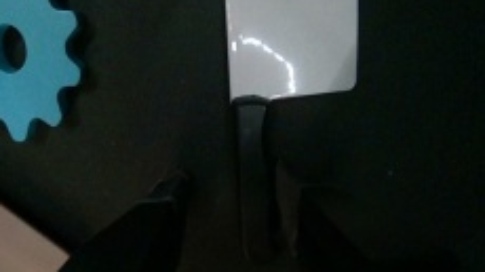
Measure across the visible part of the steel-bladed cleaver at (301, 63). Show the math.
Actual size ≈ 5.3 cm
Edge pixels: (230, 66), (354, 61)
Apparent size = √((354 − 230)² + (66 − 61)²) = 124 px
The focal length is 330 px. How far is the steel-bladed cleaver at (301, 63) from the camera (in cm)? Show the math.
Distance from the camera = focal length × actual size ÷ apparent size = 330 × 5.3 ÷ 124 = 14.1 cm
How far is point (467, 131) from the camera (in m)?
0.150
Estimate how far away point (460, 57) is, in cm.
14.4
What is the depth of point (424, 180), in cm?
15.3
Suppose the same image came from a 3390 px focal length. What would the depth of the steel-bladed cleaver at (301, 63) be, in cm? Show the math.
Distance from the camera = focal length × actual size ÷ apparent size = 3390 × 5.3 ÷ 124 = 144.9 cm
